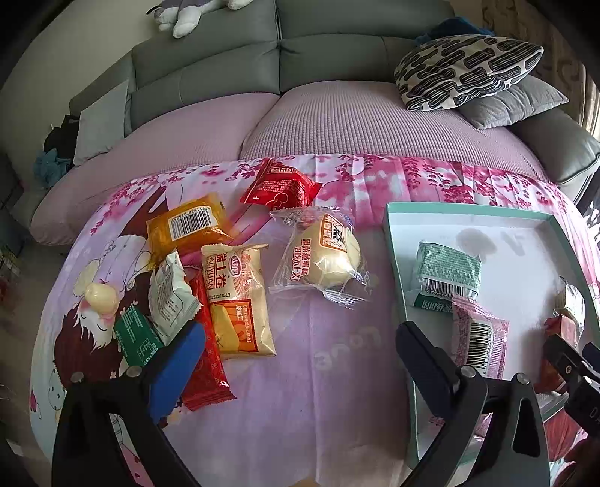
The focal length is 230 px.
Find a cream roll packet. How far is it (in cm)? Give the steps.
Pixel: (238, 300)
Endpoints: (208, 302), (266, 298)
Size in pixels = sqrt((266 - 208)**2 + (302 - 298)**2) = 58 px
Real size ~ 4.7 cm
Distance = focal length * real size / size in pixels = 230 * 4.7 / 58 = 18.6 cm
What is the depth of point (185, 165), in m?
0.413
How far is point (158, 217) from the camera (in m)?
0.216
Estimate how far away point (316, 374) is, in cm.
15.8
